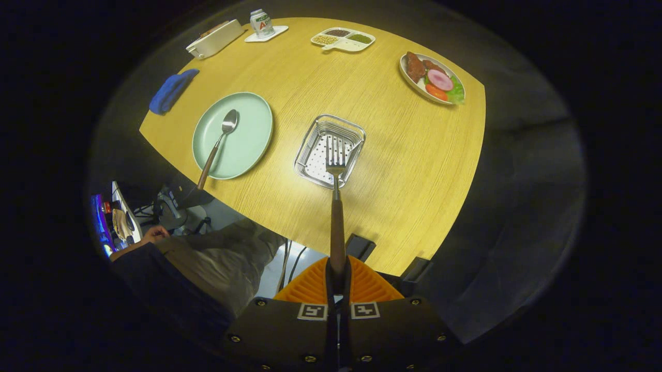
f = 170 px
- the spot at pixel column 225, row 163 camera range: 31 centimetres
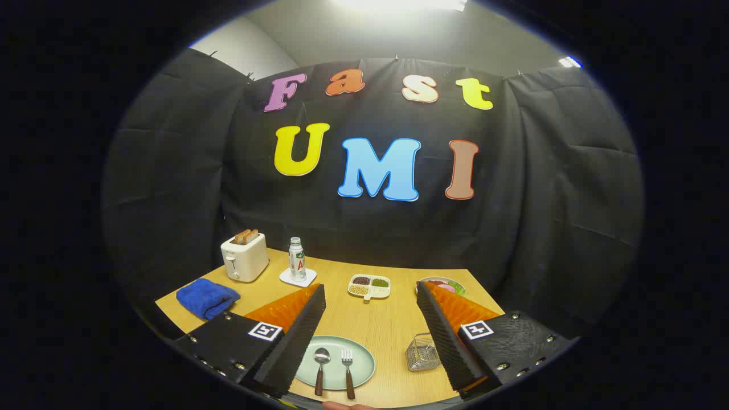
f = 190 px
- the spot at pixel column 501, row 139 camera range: 69 centimetres
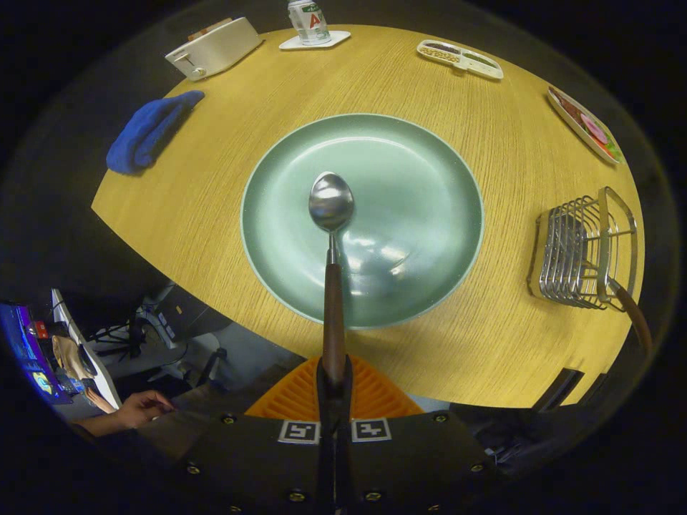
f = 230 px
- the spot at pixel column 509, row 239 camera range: 19 centimetres
